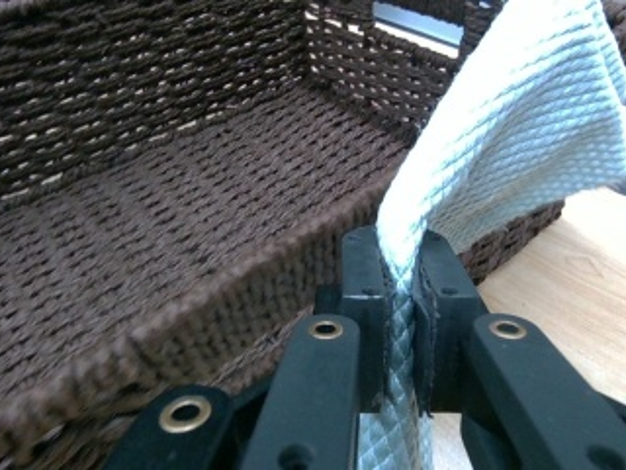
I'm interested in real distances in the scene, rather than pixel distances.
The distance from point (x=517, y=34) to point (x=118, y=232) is 27 cm.
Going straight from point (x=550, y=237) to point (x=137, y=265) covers 25 cm.
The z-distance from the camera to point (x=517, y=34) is 9 cm.
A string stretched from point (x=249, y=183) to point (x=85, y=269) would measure 12 cm.
